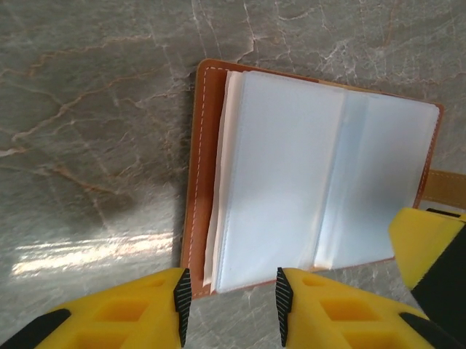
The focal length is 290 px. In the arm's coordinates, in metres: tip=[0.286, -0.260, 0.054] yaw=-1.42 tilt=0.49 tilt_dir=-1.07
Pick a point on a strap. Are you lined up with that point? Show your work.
Strap: at (445, 187)
Where the gripper would land: (198, 236)
Error right in the picture ~ 0.161 m
Error up in the picture ~ -0.001 m
Picture right, in the arm's axes = (cos(yaw), sin(yaw)) = (cos(-1.42), sin(-1.42)) = (0.150, -0.989)
Picture up, in the arm's axes = (-sin(yaw), cos(yaw)) = (0.989, 0.150)
Move = error right * picture right + error up * picture up = 0.161 * (0.150, -0.989) + (-0.001) * (0.989, 0.150) = (0.023, -0.159) m
Goal = tip + move = (0.286, -0.260) + (0.023, -0.159) = (0.309, -0.419) m
Distance to move = sqrt(0.023**2 + (-0.159)**2) = 0.161 m
Lined up (within 0.02 m)? 0.161 >= 0.02, so no
